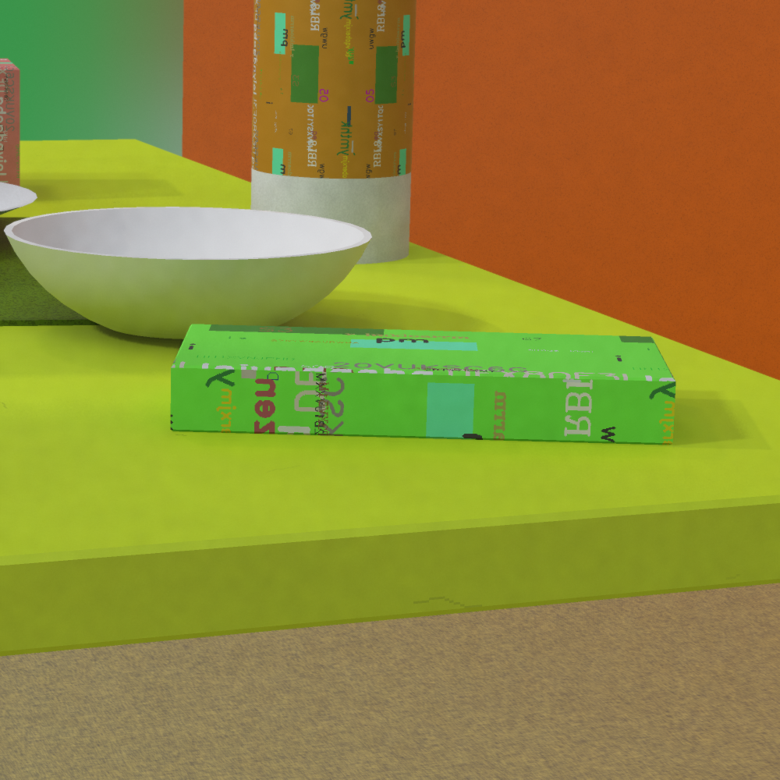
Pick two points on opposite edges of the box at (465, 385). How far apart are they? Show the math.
Physical span ≈ 16.3 cm
Edges: (170, 377), (675, 391)
Span in pixels = sqrt((675 - 170)^2 + (391 - 377)^2) = 505 px
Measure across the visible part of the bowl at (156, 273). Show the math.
Physical span ≈ 12.1 cm
Edges: (30, 273), (348, 273)
Span in pixels = 348 - 30 = 318 px
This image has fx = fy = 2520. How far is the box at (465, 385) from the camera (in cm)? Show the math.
Depth = focal length * physical span / span in pixels = 2520 * 16.3 / 505 = 81.3 cm
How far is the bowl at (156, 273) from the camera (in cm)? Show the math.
Depth = focal length * physical span / span in pixels = 2520 * 12.1 / 318 = 95.9 cm
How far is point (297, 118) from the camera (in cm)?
115.9
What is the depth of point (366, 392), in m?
0.814
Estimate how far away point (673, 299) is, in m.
4.919
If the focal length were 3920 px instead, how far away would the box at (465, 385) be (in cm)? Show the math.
Depth = focal length * physical span / span in pixels = 3920 * 16.3 / 505 = 126.5 cm
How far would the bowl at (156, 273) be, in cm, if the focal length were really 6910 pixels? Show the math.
Depth = focal length * physical span / span in pixels = 6910 * 12.1 / 318 = 262.9 cm
